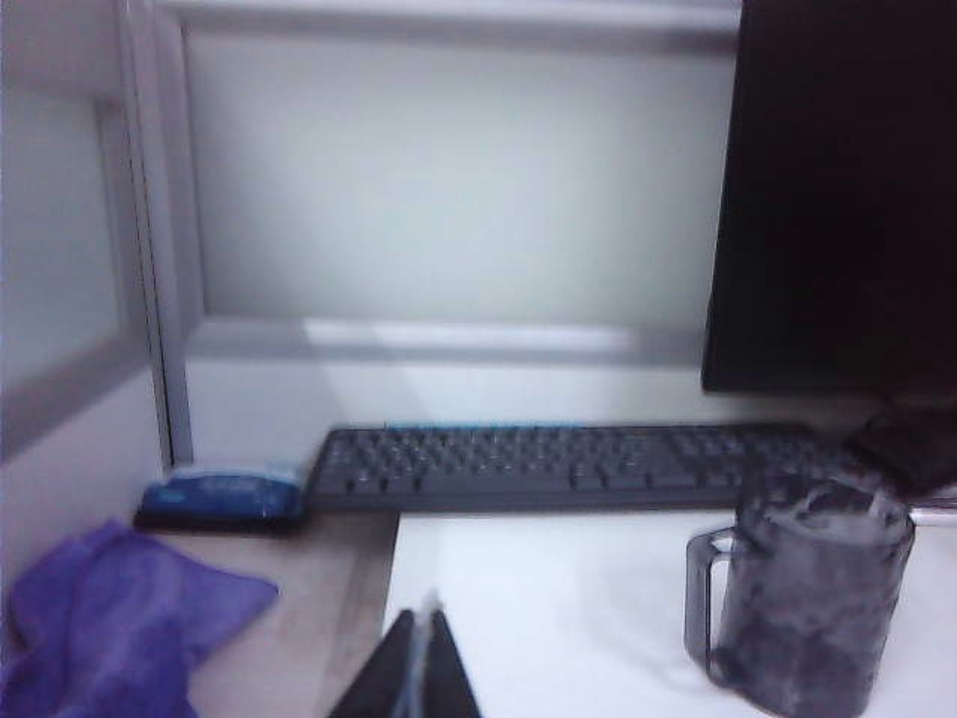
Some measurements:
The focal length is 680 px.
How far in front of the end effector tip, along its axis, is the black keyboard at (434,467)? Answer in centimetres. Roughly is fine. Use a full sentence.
Looking down the gripper's axis, the fingertips are behind the black keyboard at (434,467) by 36 cm.
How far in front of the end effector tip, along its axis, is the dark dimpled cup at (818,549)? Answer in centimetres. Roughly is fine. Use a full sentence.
Looking down the gripper's axis, the fingertips are behind the dark dimpled cup at (818,549) by 16 cm.
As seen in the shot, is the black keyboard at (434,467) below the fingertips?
No.
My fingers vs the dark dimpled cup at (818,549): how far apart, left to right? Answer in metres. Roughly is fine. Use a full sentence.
Centering the tool tip on the dark dimpled cup at (818,549) calls for a sideways translation of 0.15 m right.
